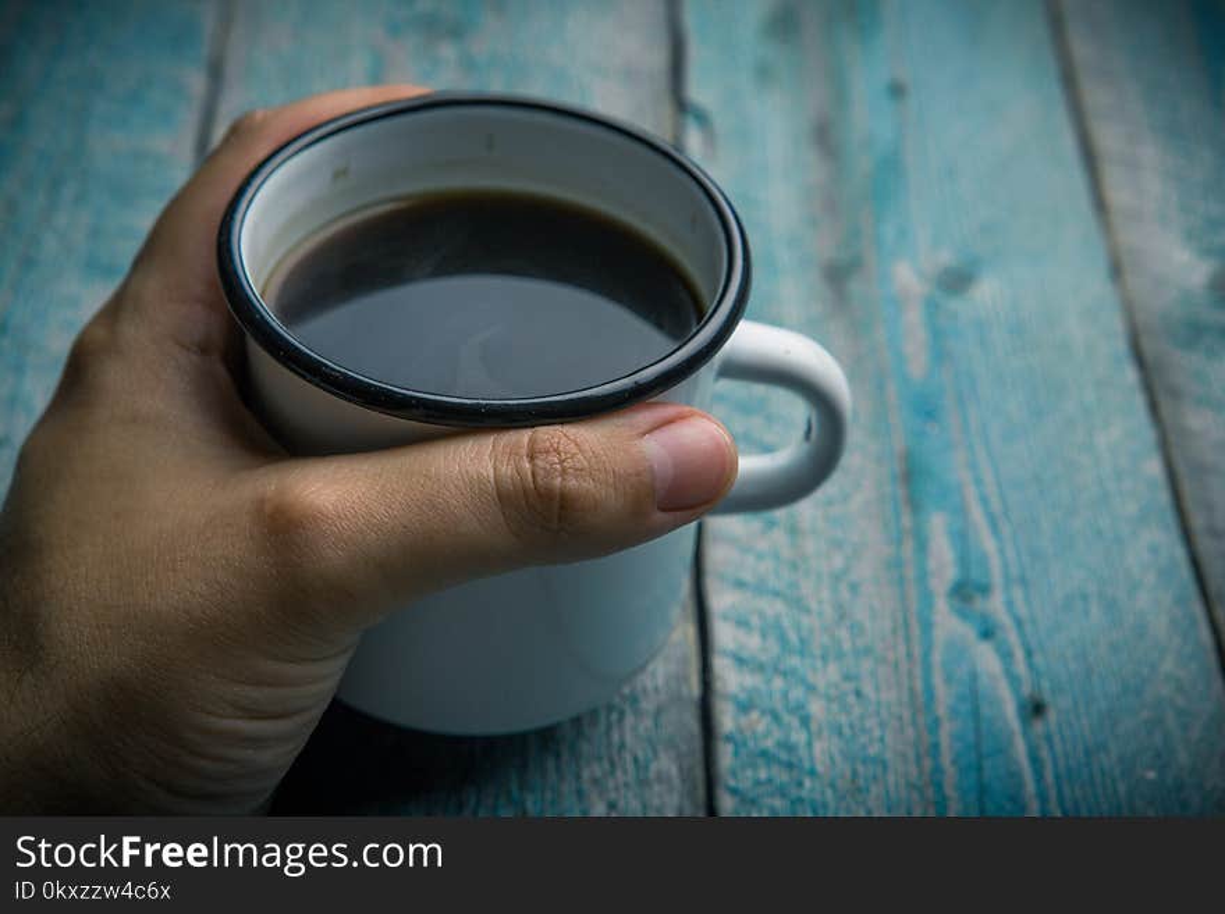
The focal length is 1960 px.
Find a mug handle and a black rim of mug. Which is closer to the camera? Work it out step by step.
Mug handle: pixel (822, 425), depth: about 34.4 cm
Black rim of mug: pixel (464, 405), depth: about 29.2 cm
Compare the depths: 29.2 < 34.4
Answer: black rim of mug
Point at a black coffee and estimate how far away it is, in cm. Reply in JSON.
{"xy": [486, 297], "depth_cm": 34.5}
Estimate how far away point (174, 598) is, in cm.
31.2
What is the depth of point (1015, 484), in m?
0.425
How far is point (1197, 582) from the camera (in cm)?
41.3
